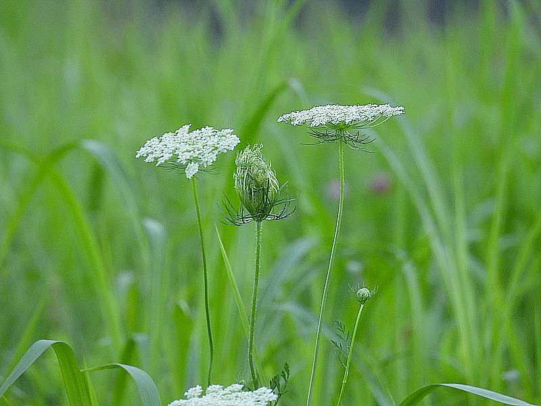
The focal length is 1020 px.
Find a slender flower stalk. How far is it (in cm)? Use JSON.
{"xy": [192, 162], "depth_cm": 69.0}
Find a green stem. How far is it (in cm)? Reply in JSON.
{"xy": [205, 281], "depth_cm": 69.8}
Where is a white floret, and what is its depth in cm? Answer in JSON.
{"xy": [340, 115], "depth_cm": 68.5}
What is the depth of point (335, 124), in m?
0.69
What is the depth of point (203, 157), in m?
0.68
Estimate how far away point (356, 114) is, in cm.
68.4
